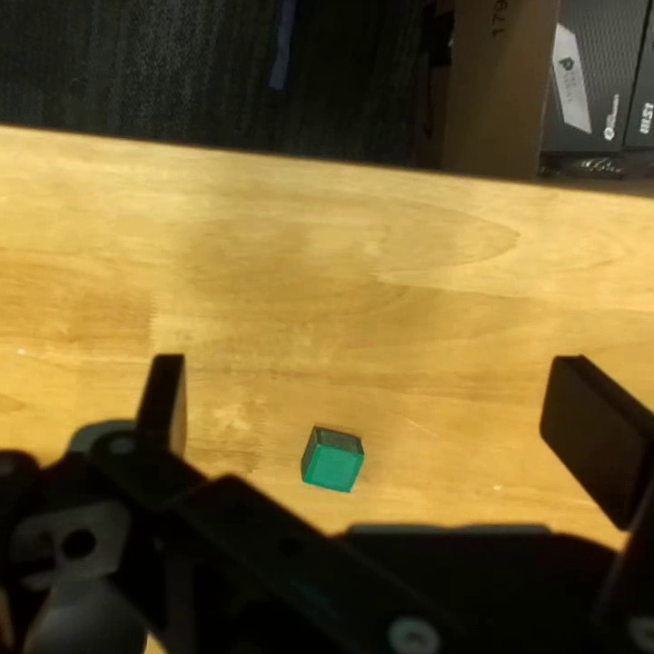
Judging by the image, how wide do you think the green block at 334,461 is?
roughly 0.040m
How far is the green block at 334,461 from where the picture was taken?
It's about 0.454m away.
